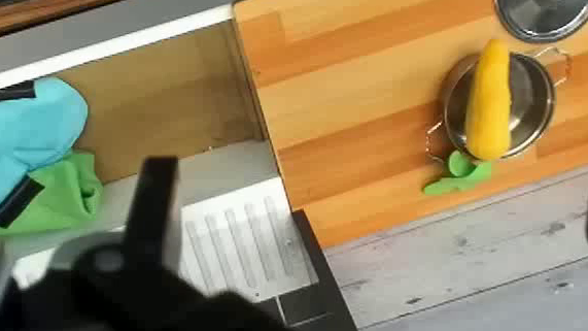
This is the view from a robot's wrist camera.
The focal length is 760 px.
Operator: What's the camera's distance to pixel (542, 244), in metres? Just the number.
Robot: 0.636
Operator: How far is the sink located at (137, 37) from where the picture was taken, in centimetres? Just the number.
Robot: 61.4
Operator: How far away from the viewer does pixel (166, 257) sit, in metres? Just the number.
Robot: 0.136
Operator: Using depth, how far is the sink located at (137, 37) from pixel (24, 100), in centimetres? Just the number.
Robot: 14.7
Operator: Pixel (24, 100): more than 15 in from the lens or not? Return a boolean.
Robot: True
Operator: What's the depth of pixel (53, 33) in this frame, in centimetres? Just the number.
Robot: 67.9
